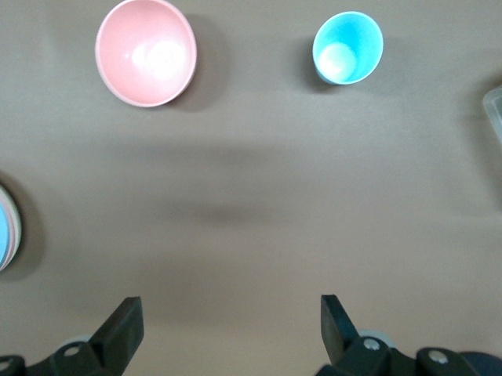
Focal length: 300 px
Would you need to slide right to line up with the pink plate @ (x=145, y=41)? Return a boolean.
False
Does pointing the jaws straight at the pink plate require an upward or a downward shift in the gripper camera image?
Head up to aim at the pink plate.
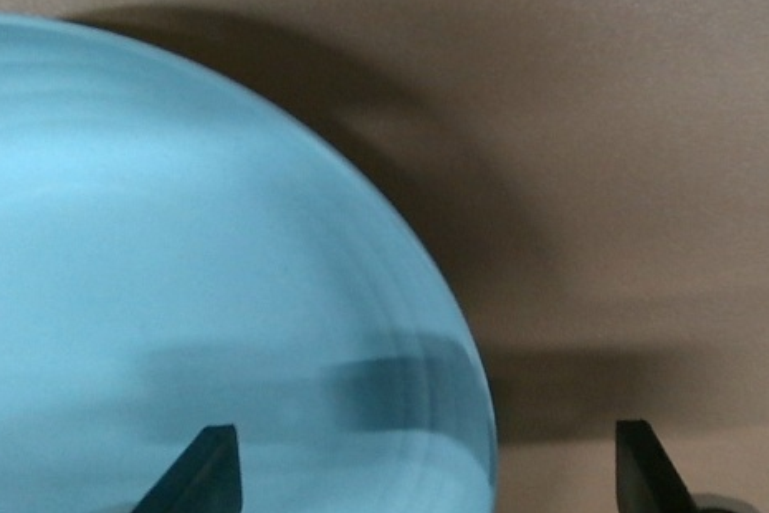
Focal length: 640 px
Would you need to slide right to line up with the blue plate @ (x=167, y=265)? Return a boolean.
False
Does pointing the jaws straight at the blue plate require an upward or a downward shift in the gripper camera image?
Head up to aim at the blue plate.
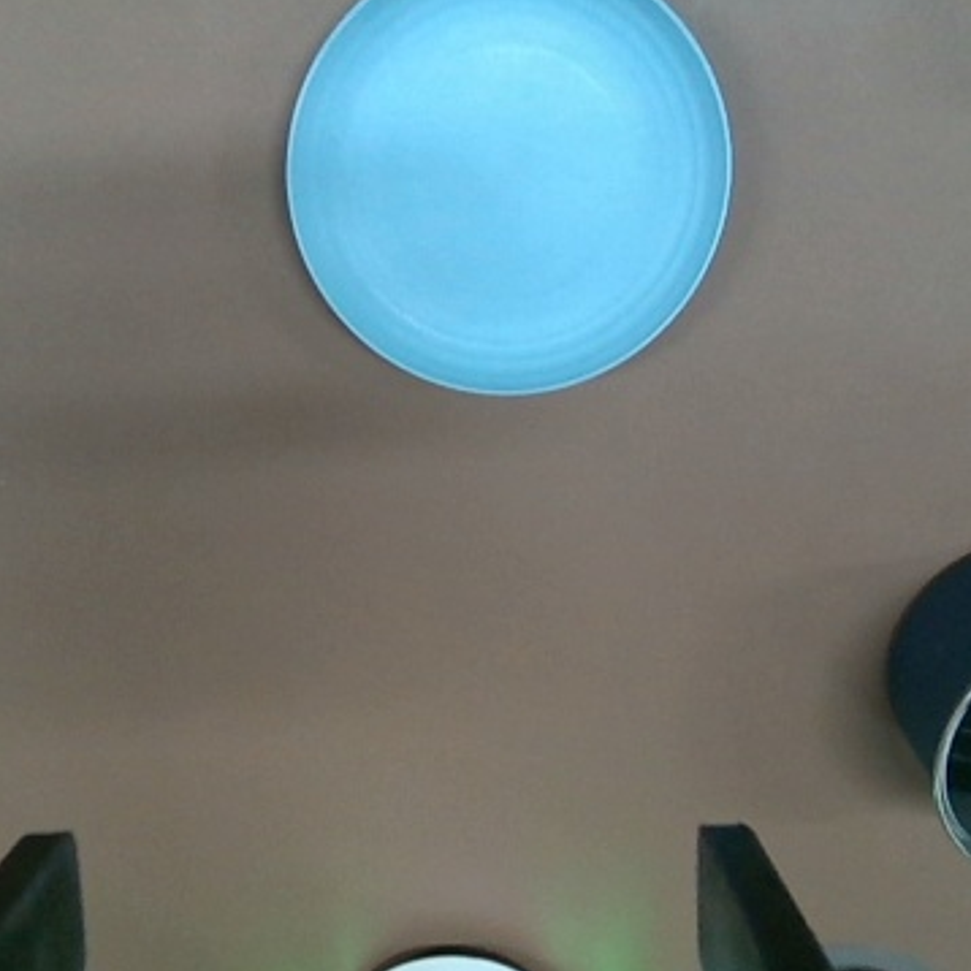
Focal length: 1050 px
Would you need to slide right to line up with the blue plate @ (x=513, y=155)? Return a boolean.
True
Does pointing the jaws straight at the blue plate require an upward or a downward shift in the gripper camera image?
Head up to aim at the blue plate.
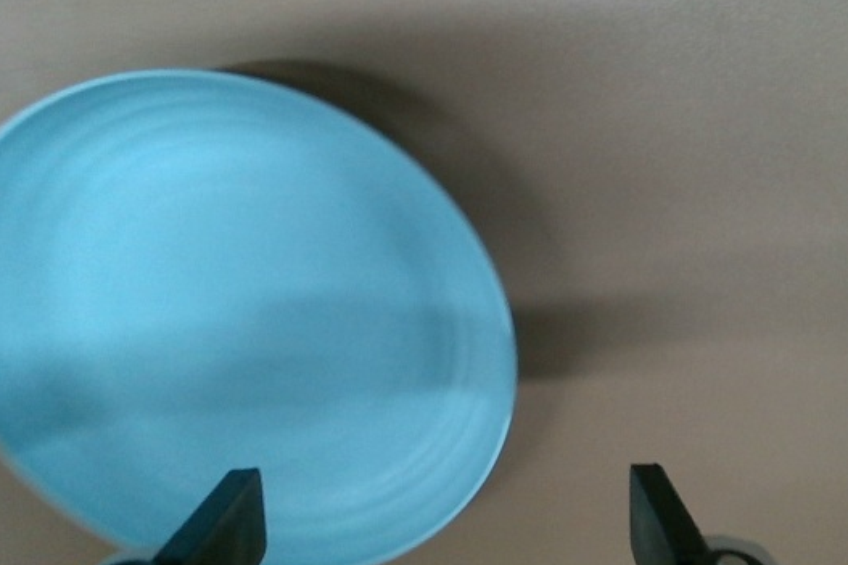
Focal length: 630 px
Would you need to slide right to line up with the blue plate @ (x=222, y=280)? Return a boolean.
False
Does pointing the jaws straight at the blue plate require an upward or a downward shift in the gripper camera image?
Head up to aim at the blue plate.
